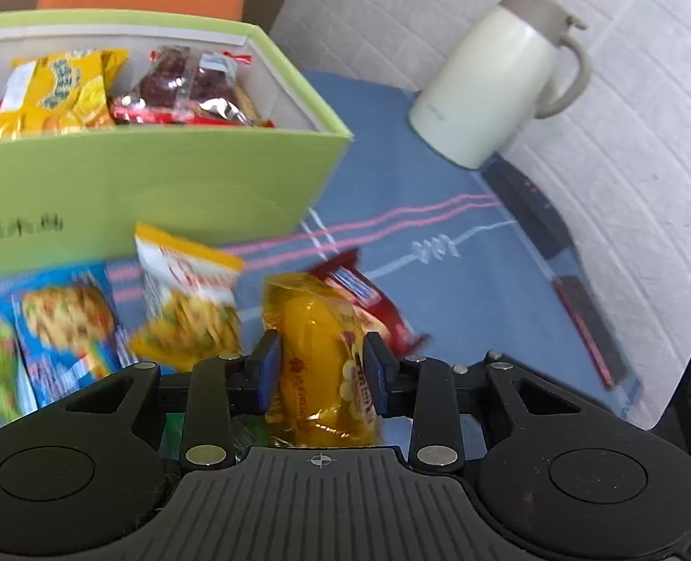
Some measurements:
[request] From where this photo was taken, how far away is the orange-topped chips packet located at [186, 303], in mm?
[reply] 174 millimeters
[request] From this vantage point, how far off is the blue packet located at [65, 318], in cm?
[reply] 14.5 centimeters
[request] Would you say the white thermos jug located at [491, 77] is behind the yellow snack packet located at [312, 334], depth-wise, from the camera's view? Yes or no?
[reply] Yes
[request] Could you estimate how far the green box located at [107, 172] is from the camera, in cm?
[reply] 14.7 centimeters
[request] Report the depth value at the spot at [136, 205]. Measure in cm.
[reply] 17.3 centimeters
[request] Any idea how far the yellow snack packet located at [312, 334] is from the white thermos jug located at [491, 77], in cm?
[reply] 41.8 centimeters
